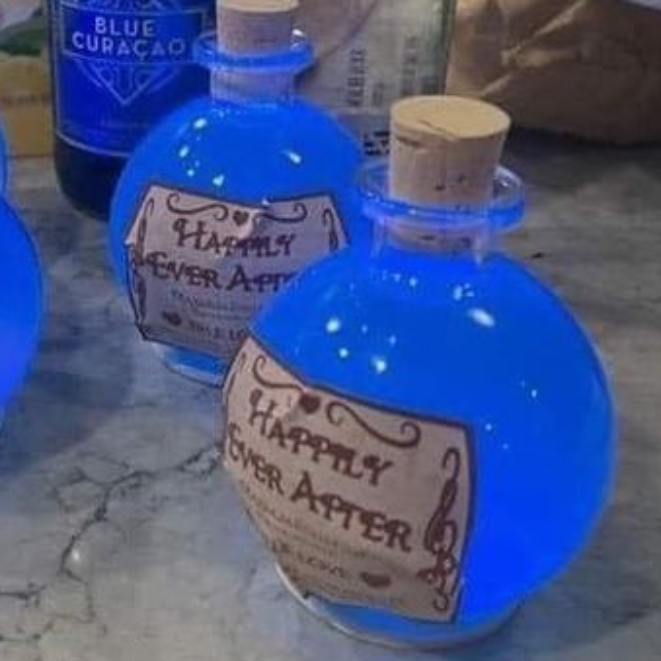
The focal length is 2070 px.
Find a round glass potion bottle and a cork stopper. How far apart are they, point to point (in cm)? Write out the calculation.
Round glass potion bottle: at (424, 406), depth ≈ 51.6 cm
Cork stopper: at (445, 151), depth ≈ 51.4 cm
Gap across the image ≈ 6.4 cm
Depth gap = 51.6 − 51.4 = 0.2 cm
Total distance = √(gap across the image² + depth gap²) = √(6.4² + 0.2²) = 6.4 cm
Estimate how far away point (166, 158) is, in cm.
63.6
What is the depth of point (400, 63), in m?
0.695
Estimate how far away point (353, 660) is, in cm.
54.7
